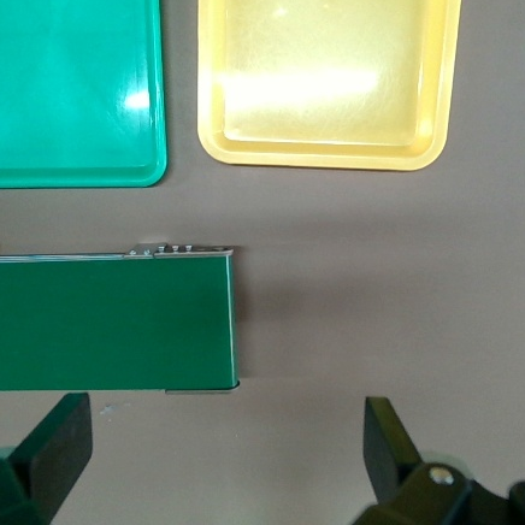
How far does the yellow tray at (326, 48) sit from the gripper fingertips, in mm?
438 mm.
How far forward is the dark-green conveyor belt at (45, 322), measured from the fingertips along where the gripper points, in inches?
13.2 in.
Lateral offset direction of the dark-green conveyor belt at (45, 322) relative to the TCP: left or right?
Left.
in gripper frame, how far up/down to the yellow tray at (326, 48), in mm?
Up by 224 mm.
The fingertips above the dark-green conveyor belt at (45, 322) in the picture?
No.
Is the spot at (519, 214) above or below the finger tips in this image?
Above.
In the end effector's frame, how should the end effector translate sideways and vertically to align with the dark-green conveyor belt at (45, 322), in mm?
Left by 223 mm and down by 71 mm.
